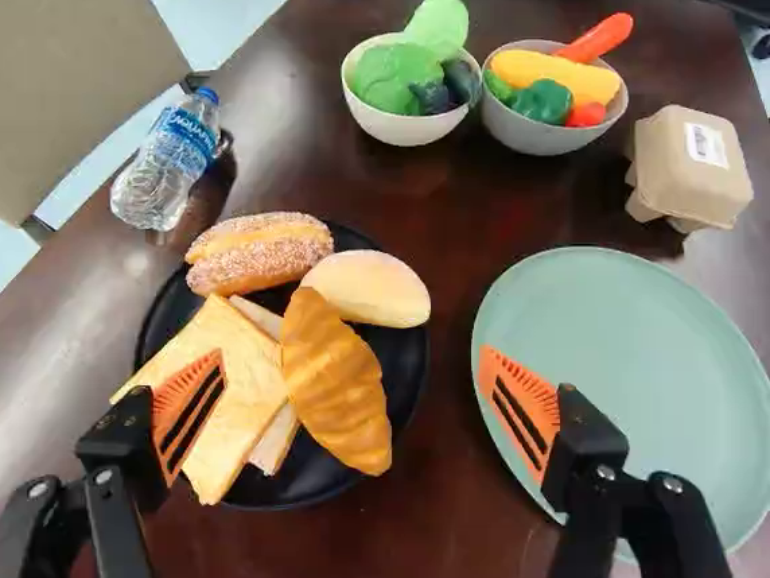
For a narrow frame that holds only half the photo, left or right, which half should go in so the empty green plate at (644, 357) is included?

right

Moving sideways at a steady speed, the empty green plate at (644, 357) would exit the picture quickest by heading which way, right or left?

right

